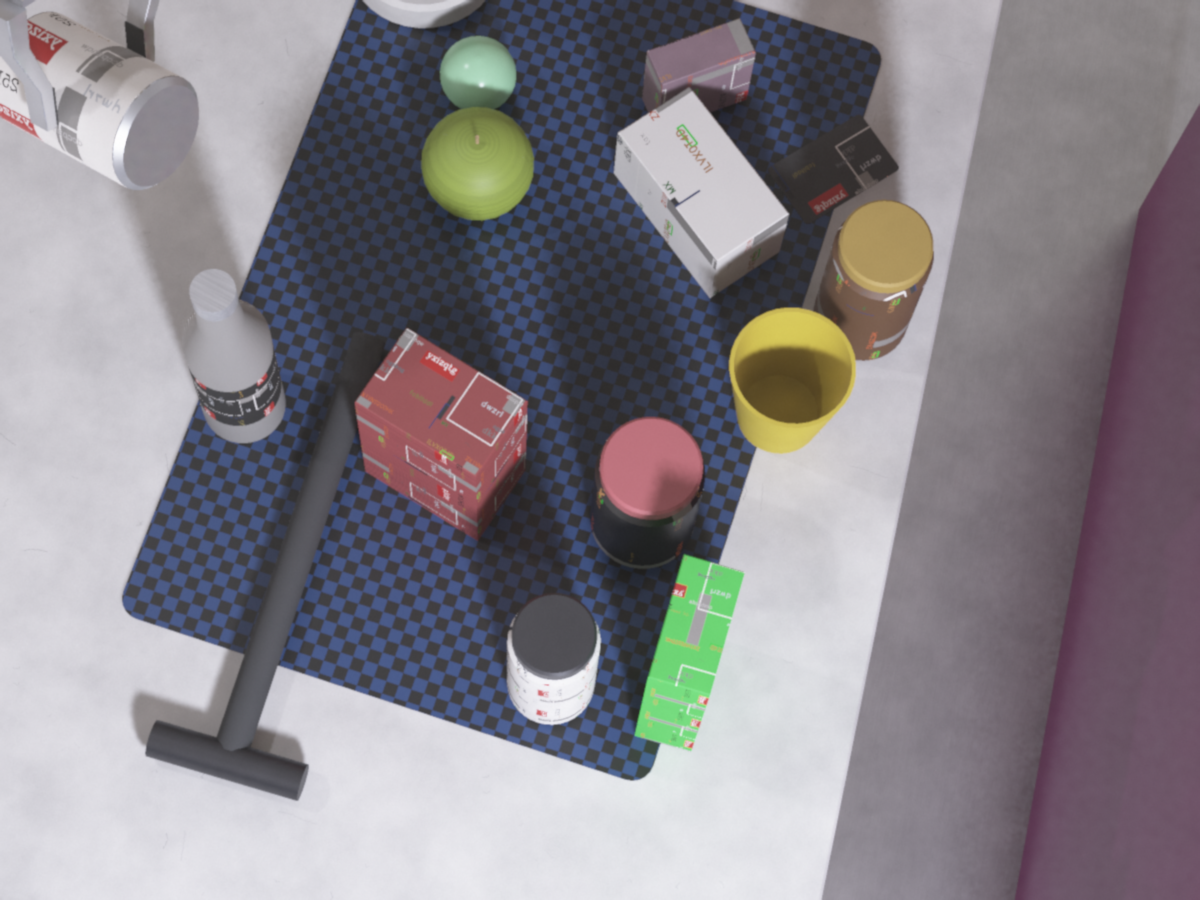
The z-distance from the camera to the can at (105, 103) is 1.63 metres.
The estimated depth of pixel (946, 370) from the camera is 2.86 metres.
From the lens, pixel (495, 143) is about 1.99 metres away.
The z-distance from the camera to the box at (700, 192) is 1.99 metres.
